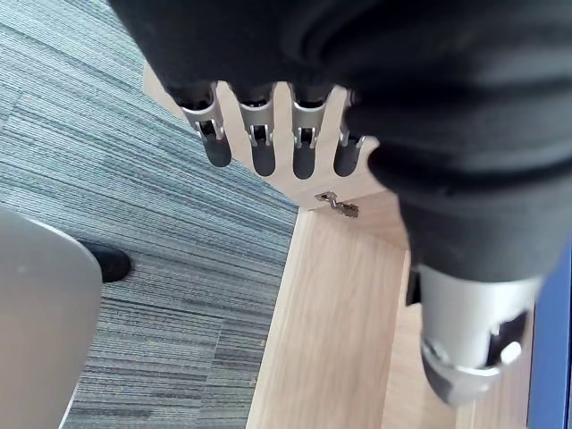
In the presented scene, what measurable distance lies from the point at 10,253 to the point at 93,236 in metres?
0.411

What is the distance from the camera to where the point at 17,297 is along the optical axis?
0.496 feet

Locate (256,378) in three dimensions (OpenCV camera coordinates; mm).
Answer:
(-87, 368, 638)

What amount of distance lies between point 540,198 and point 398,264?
81.8 cm

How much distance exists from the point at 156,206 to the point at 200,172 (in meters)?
0.122

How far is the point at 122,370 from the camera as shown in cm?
50.8

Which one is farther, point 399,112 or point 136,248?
point 136,248

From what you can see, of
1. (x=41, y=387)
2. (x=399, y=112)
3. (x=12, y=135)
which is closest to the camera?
(x=399, y=112)

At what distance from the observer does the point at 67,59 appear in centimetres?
52.1

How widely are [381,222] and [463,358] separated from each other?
0.593 metres

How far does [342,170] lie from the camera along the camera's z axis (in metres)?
0.176

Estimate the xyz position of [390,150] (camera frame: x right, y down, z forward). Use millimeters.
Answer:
(23, -17, 66)

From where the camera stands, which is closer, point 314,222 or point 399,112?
point 399,112

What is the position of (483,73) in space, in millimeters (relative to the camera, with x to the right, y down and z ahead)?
(33, -26, 47)

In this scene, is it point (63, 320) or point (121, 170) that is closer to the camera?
point (63, 320)

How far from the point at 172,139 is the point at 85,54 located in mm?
222

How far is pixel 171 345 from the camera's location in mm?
554

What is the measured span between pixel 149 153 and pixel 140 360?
16.43 inches

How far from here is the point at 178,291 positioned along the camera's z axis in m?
0.572

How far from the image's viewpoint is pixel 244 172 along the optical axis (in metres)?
0.682

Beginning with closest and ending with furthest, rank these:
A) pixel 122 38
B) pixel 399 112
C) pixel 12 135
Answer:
pixel 399 112 → pixel 12 135 → pixel 122 38

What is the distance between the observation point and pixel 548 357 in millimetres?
337

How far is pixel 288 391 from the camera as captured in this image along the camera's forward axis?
1.963ft
